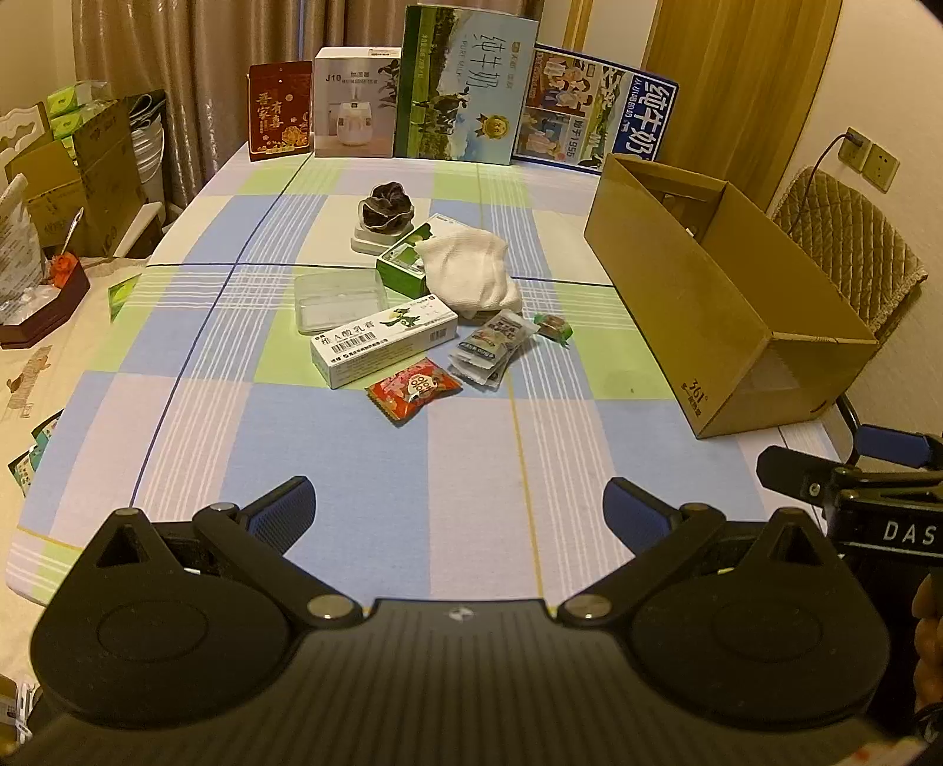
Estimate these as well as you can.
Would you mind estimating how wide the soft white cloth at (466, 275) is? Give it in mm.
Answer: 75 mm
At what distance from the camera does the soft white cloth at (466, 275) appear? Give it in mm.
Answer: 398 mm
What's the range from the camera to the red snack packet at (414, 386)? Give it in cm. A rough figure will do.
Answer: 34 cm
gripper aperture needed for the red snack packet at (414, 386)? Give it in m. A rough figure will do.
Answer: 0.03 m
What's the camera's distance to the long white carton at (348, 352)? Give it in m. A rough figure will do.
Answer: 0.34 m
